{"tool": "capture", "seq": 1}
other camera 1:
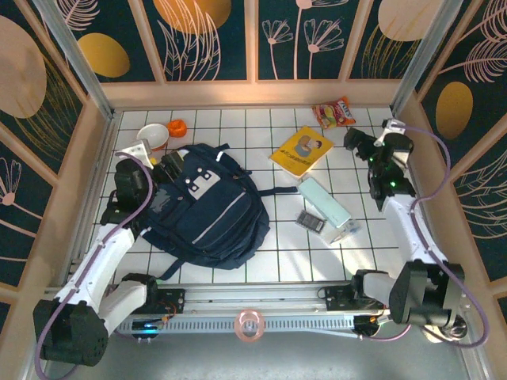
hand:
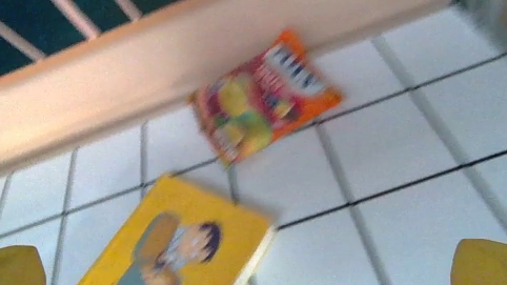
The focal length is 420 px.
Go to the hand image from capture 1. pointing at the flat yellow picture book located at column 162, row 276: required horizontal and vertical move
6.6 cm left, then 21.4 cm down.

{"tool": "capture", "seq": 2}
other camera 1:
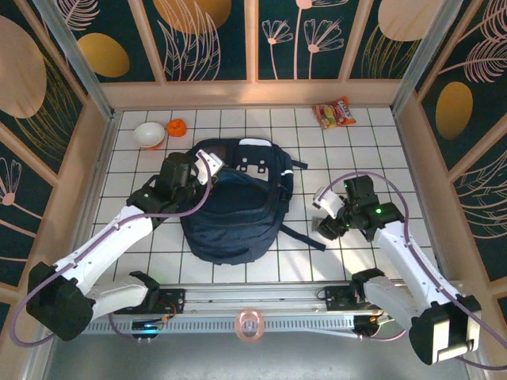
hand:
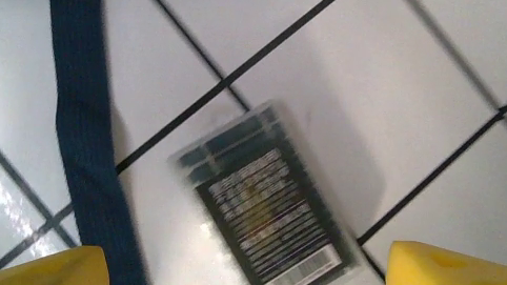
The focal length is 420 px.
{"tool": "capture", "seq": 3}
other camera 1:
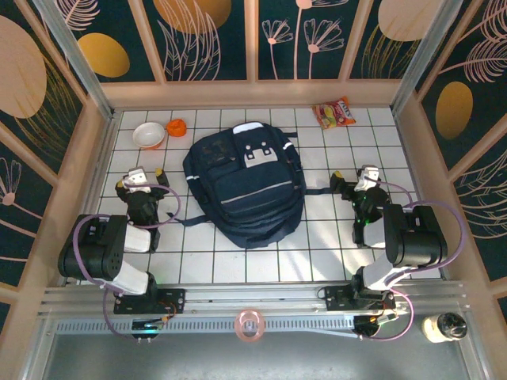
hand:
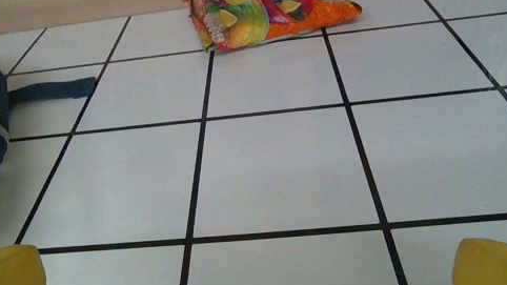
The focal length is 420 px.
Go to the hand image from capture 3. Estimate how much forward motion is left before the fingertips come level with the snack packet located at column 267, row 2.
30.1 cm.

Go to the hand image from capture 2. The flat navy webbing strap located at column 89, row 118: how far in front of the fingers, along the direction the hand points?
9.7 cm.

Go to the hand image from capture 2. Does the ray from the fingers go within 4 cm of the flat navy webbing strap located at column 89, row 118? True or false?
False.

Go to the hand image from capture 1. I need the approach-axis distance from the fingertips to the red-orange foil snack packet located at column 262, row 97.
33.0 cm.

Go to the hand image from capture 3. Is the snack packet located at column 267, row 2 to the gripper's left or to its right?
Right.

